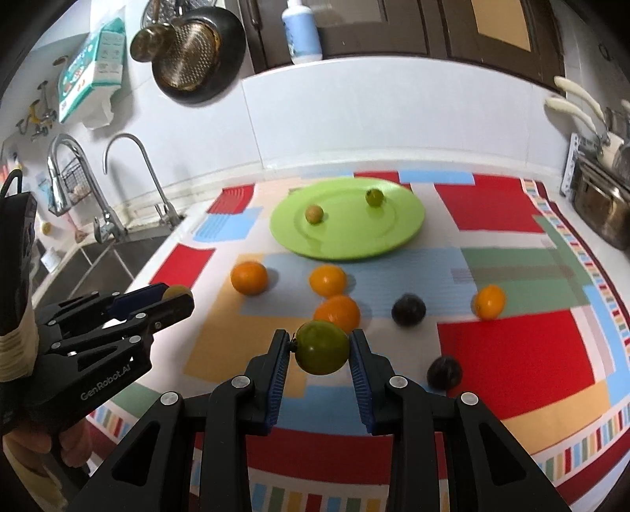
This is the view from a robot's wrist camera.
(1) distance the point at (352, 475) and the point at (377, 255)
Measure in inches. No need to be exact.
Solution: 9 in.
(2) distance the point at (269, 472) and the point at (167, 134)
Measure in inches. No need to be exact.
Solution: 25 in.
(3) distance the point at (264, 151) and the point at (475, 445)
Measure in inches. No need to be exact.
Solution: 21 in.
(4) What depth does the camera see the point at (375, 263) at? Measure in inches. No need to be exact.
Solution: 11 in.
(5) Tell me how far into the scene the point at (264, 151) sits, measured from the camera. Measure in inches. No need to be exact.
Solution: 18 in.
(6) Does the gap between the lens and the point at (377, 255) exceed 20 in? True or false?
Solution: False.
(7) camera to the point at (167, 134) distance pls
Measure in inches. No need to be exact.
Solution: 17 in.
